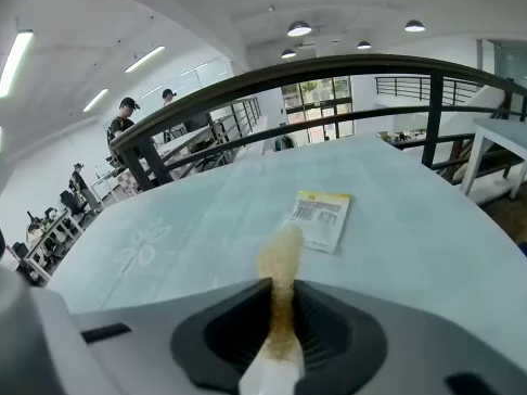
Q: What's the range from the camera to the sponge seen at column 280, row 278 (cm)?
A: The depth is 10.2 cm.
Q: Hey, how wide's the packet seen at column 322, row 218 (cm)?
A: The packet seen at column 322, row 218: about 7.7 cm.
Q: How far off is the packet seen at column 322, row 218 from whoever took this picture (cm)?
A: 22.5 cm or so.
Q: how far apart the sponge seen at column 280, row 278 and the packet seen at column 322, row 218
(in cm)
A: Somewhere around 13.7 cm.
